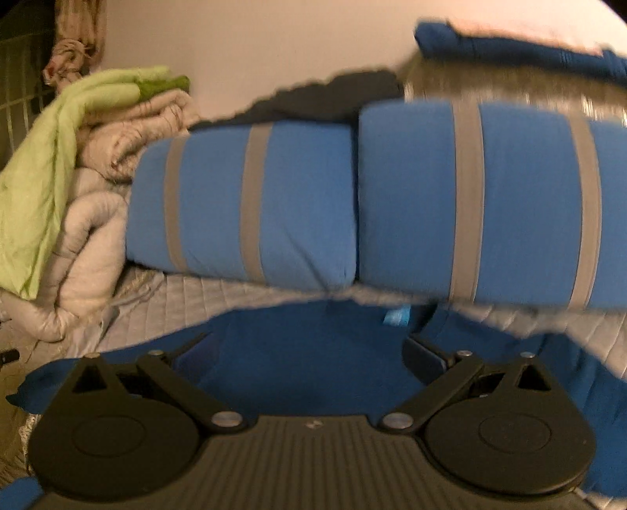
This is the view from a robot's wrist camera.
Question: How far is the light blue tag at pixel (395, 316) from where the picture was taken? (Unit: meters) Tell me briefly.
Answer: Looks like 0.407 meters.

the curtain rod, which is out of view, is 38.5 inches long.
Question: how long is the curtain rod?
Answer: 38.5 inches

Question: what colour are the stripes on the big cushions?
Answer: the stripes are a greyish tan.

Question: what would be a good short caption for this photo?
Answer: gripper over a bed with clothing

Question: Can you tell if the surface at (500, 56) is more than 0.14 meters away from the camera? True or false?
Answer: True

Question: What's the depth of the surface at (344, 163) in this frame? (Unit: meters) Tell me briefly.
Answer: Estimated at 0.478 meters.

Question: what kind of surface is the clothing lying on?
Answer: it's lying on a pale quilted cover, like a bedspread or mattress pad.

